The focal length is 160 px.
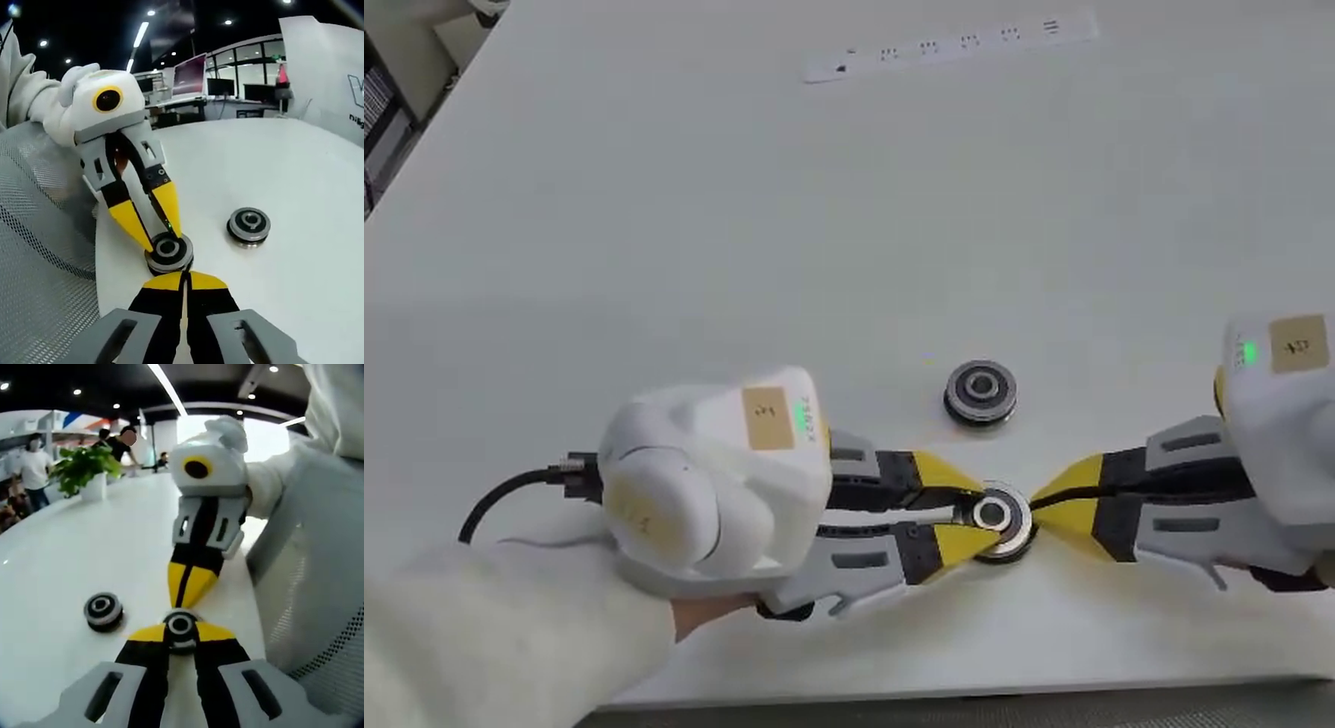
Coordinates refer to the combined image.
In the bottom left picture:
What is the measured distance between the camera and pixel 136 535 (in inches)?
12.42

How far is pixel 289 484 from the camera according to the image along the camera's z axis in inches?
7.14

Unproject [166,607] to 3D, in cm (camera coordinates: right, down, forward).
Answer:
(-1.6, 6.5, 16.3)

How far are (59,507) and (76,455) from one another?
33.6 centimetres

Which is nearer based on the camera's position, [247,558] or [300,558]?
[300,558]

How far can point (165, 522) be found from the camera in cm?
37.2

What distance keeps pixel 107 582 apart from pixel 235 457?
0.693ft

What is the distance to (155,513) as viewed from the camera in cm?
43.0

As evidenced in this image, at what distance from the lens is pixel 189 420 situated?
3.88 m

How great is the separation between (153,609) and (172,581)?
40 mm

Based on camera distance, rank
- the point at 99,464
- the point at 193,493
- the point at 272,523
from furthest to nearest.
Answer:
the point at 99,464
the point at 272,523
the point at 193,493

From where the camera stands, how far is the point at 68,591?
0.18 m

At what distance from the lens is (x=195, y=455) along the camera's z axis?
126 millimetres

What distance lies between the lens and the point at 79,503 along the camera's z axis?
2.239 ft

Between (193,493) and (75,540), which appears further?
(75,540)

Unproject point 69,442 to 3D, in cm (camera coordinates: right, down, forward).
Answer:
(-210.6, -199.1, 201.3)

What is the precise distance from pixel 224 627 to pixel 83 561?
242 millimetres
